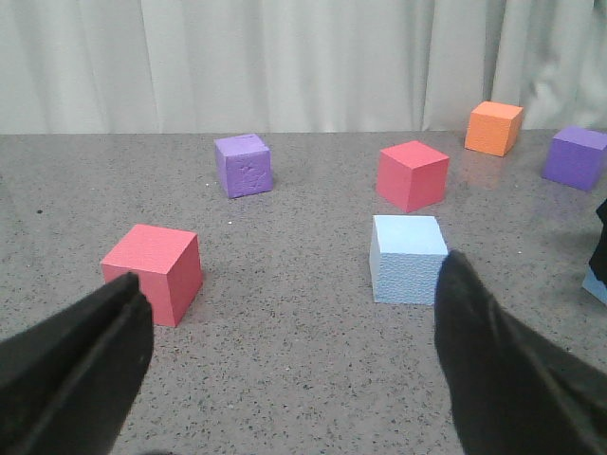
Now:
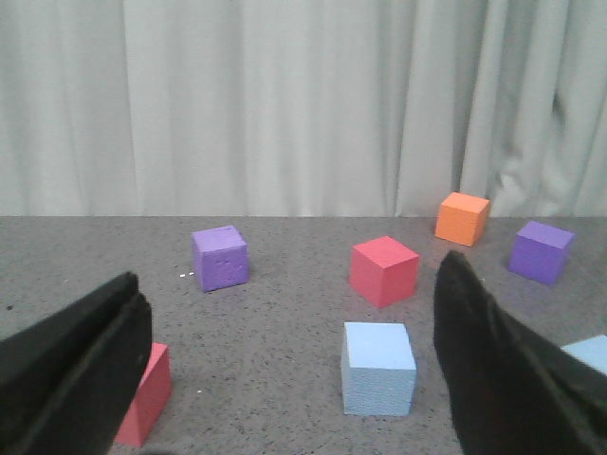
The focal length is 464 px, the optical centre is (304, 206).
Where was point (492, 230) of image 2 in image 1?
[525, 142]
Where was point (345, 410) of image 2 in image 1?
[375, 299]
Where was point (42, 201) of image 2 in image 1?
[63, 118]
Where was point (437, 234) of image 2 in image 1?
[467, 145]
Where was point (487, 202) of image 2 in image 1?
[520, 109]
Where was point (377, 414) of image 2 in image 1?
[407, 302]
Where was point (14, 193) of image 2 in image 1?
[35, 111]
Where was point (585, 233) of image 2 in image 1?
out of view
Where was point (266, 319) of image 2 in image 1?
[292, 222]
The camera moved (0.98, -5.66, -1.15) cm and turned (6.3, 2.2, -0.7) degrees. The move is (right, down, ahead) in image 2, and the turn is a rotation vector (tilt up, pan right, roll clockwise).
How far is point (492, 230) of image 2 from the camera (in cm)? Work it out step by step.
In image 1: (525, 142)
Lens distortion: small
Corrected for the turn = (525, 142) rotated by (-6.3, -2.2, 0.7) degrees = (502, 197)
Disparity in y = 197 - 230 = -33 px
Pixels from centre = 197 - 206 = -9 px
Depth = (focal length * move down - pixels from centre * move ahead) / disparity = (464 * (-5.66) - (-9) * (-1.15)) / (-33) = (-2626.24 - 10.35) / (-33) = -2636.59 / (-33) = 79.9 cm
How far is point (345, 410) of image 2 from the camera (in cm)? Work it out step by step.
In image 1: (375, 299)
Lens distortion: small
Corrected for the turn = (375, 299) rotated by (-6.3, -2.2, 0.7) degrees = (357, 354)
Disparity in y = 354 - 410 = -56 px
Pixels from centre = 354 - 206 = 148 px
Depth = (focal length * move down - pixels from centre * move ahead) / disparity = (464 * (-5.66) - 148 * (-1.15)) / (-56) = (-2626.24 - (-170.2)) / (-56) = -2456.04 / (-56) = 43.9 cm
